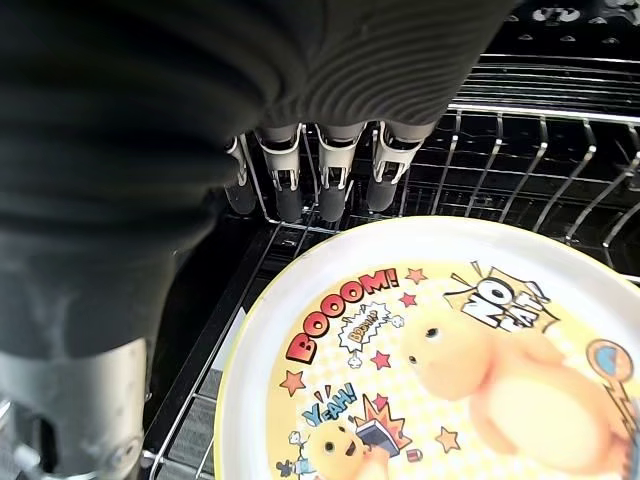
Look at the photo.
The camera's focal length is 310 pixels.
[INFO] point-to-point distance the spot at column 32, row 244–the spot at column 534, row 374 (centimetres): 20.4
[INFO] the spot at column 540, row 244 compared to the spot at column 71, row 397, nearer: spot at column 71, row 397
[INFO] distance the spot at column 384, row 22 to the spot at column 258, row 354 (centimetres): 15.3
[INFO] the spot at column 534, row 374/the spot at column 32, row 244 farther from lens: spot at column 534, row 374
